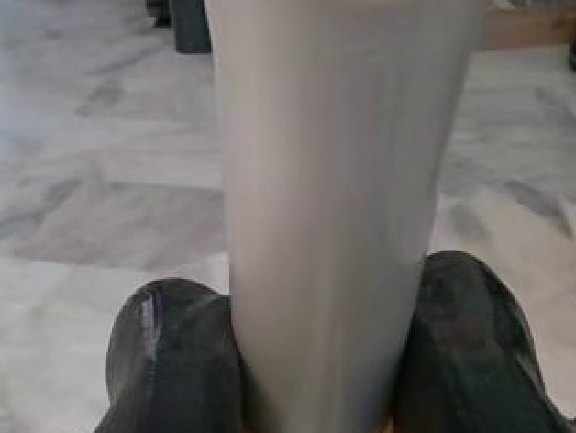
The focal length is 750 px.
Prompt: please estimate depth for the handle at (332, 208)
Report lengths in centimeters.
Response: 6.7 centimeters

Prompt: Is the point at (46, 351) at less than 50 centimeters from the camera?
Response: nope

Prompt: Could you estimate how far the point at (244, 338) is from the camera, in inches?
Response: 3.2 inches

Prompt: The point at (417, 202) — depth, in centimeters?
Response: 7.1 centimeters

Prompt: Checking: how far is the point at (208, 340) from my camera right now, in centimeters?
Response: 8.1 centimeters

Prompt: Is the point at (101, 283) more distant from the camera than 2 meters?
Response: nope

